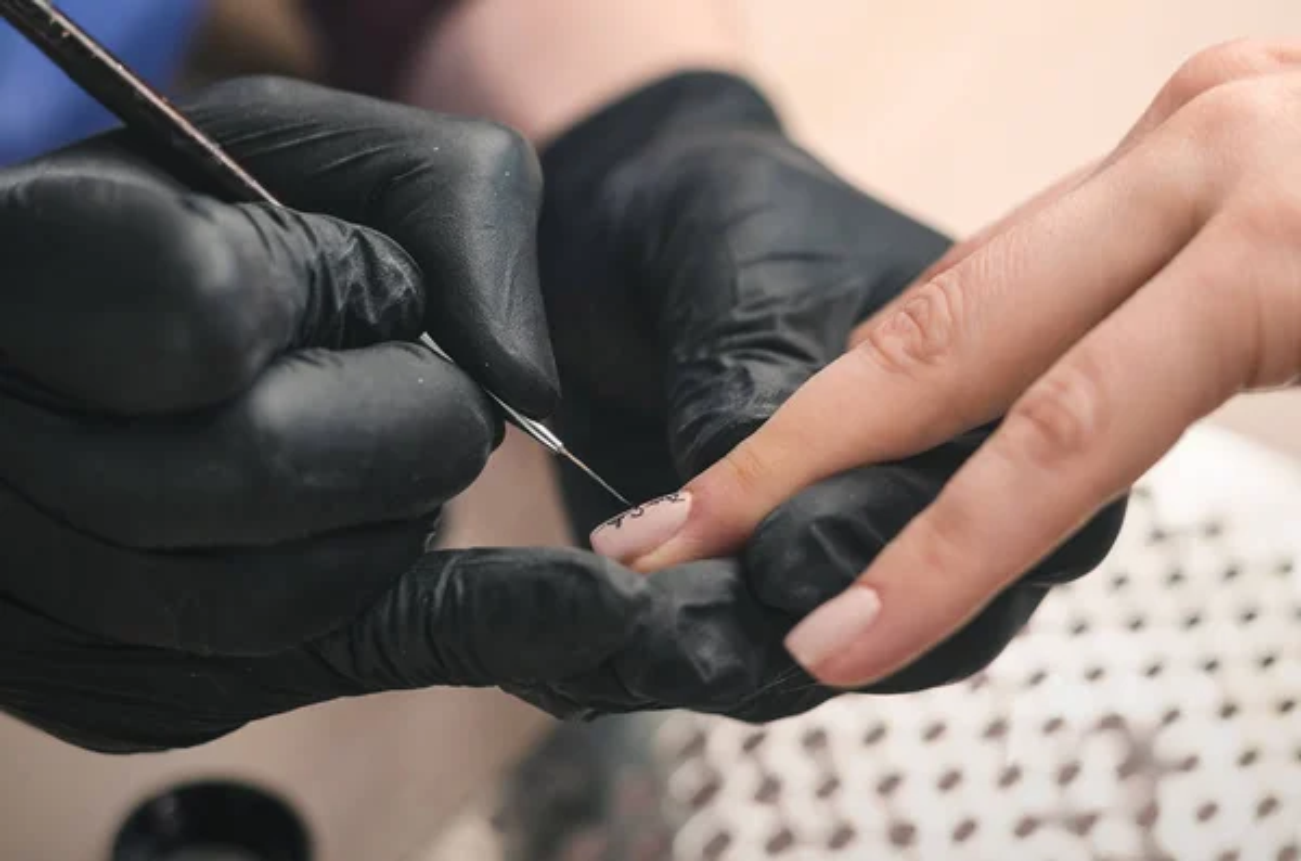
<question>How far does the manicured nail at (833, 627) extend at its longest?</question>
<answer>Roughly 13 millimetres.</answer>
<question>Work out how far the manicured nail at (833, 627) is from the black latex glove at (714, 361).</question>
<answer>Roughly 67 millimetres.</answer>
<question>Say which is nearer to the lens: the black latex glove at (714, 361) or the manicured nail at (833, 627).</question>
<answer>The manicured nail.</answer>
